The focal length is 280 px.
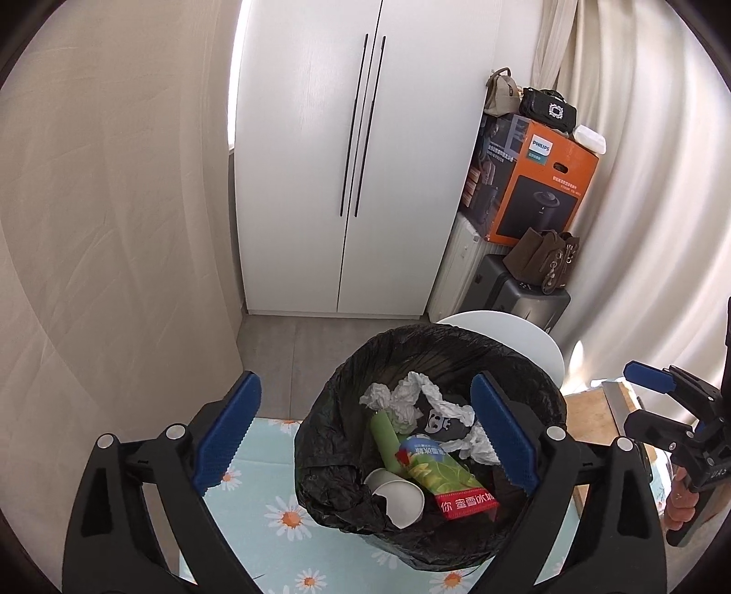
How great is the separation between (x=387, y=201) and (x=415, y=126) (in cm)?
34.9

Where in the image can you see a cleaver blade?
[619, 398]

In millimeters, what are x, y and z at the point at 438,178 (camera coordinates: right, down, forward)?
(320, -510, 1109)

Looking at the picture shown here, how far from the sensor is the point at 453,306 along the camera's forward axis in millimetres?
1344

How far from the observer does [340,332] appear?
1490mm

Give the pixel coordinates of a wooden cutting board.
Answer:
(594, 416)

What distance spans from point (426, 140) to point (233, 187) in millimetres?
822

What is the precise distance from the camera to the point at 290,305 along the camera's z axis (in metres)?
1.472

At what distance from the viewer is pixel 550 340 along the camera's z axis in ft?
1.645

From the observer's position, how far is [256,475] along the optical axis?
0.961ft

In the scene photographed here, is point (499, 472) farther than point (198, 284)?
No

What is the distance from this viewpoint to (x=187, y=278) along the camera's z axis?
68.0 centimetres

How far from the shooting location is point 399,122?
0.940m

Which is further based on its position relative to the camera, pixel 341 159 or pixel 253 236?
pixel 253 236

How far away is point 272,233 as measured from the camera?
118.9 cm

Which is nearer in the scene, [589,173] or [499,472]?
[499,472]

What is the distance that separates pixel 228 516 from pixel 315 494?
214 mm

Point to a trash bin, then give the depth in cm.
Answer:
(430,448), 25.9 cm

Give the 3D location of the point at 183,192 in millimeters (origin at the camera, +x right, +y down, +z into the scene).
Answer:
(-470, -274, 586)

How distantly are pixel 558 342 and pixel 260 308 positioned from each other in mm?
1522
